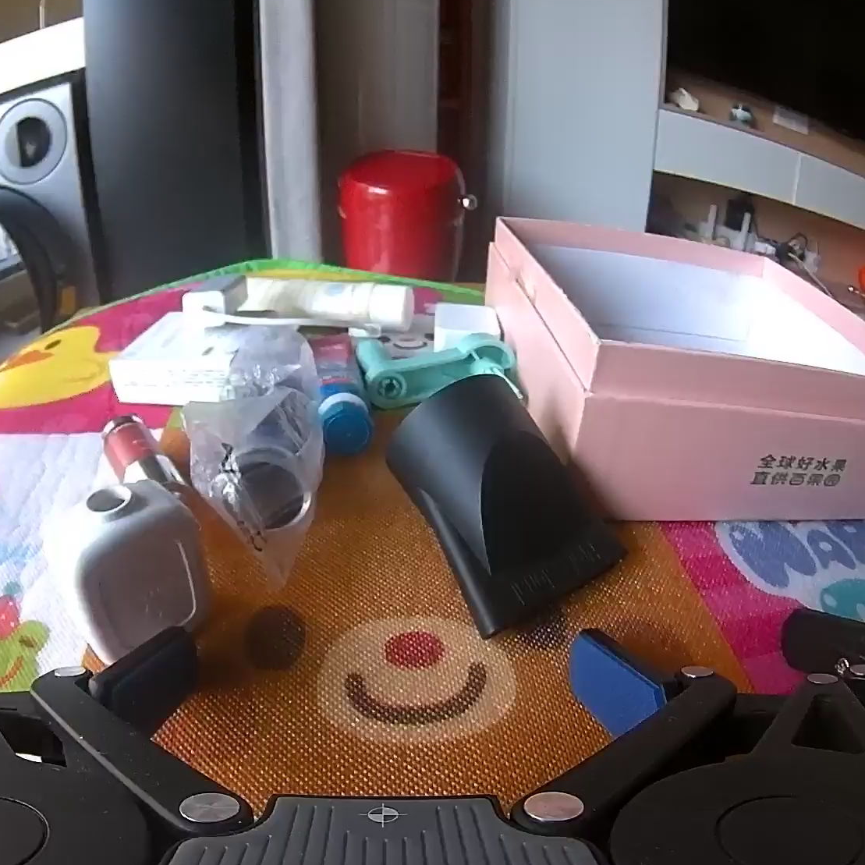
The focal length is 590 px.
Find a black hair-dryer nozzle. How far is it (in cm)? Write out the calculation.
Position in the image: (497, 498)
Opposite edges: (430, 397), (559, 600)
Span in pixels = √((559 - 430)² + (600 - 397)²) = 241 px
Actual span ≈ 7.2 cm
Depth = focal length · actual span / span in pixels = 590 · 7.2 / 241 = 17.6 cm
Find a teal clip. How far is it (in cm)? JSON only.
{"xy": [434, 365], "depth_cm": 26.0}
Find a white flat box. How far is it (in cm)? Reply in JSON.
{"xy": [169, 365], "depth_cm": 25.8}
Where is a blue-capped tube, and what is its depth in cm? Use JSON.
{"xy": [345, 408], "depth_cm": 22.3}
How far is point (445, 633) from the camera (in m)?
0.17
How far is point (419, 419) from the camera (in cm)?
17.6
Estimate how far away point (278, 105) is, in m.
0.91
